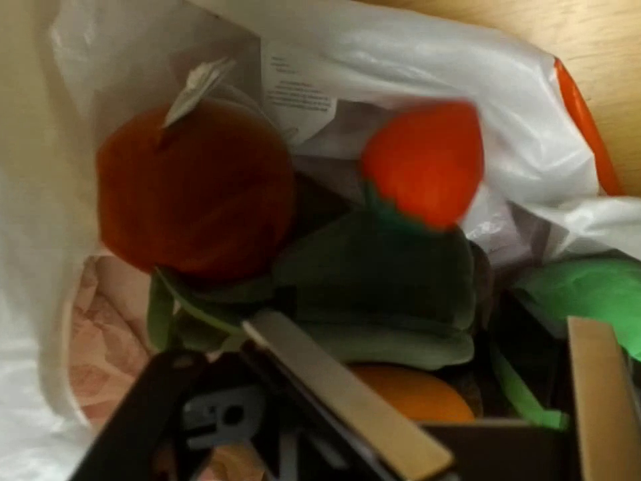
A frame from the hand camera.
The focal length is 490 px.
Relative to the camera, the strawberry near (428,160) sits at a depth of 6 in.
The nearer to the camera, of the spot at pixel (430,27) and the spot at pixel (256,80), is the spot at pixel (430,27).
The spot at pixel (188,272) lies at roughly 6 in from the camera.
The distance between the lens and the spot at pixel (418,107) is 7 in.
